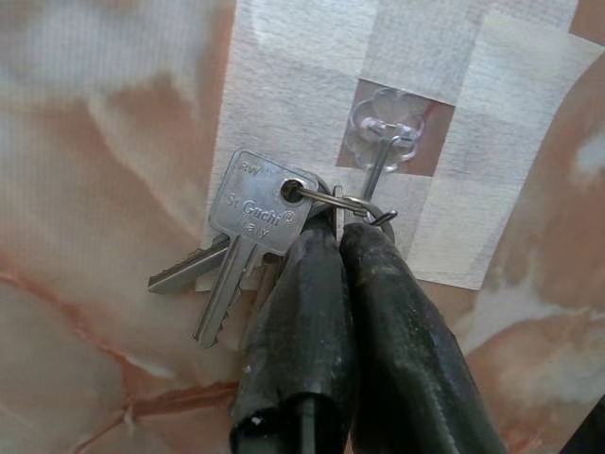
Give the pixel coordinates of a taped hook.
(382, 143)
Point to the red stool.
Not in view
